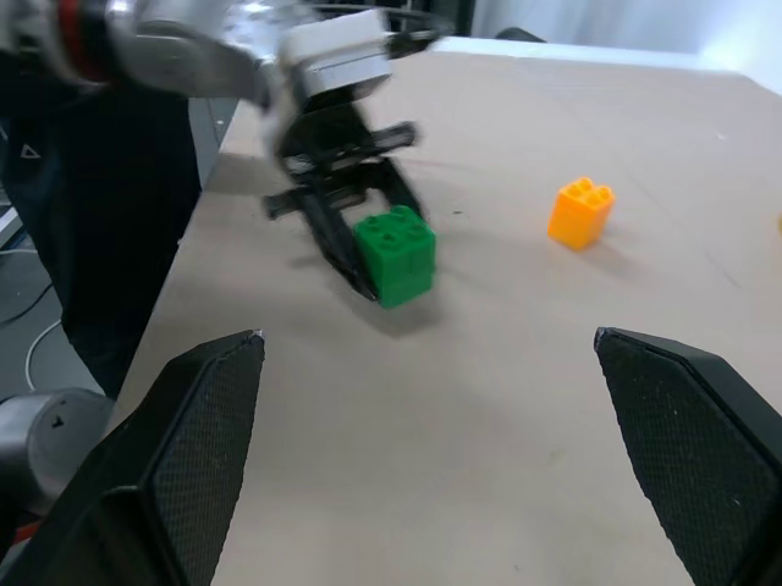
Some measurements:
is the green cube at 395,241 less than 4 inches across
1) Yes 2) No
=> 1) Yes
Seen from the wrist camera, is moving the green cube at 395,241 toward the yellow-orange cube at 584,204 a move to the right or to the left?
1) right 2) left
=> 1) right
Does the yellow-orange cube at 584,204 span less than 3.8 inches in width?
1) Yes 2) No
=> 1) Yes
